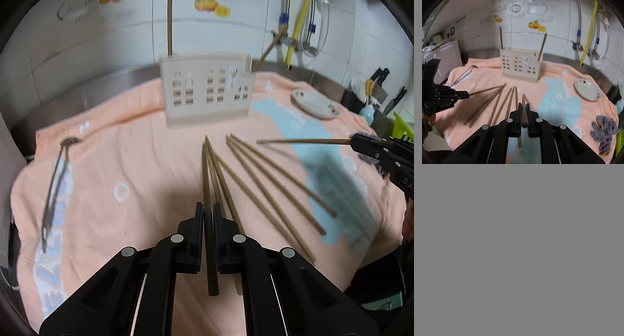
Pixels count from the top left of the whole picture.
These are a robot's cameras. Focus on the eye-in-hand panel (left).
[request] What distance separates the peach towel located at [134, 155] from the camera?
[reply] 248 mm
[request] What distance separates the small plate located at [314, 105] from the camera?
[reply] 446 mm
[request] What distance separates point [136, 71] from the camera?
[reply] 284 mm
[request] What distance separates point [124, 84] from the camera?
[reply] 291 mm
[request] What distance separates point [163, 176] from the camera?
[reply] 221 mm
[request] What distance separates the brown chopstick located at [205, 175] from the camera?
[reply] 225 mm
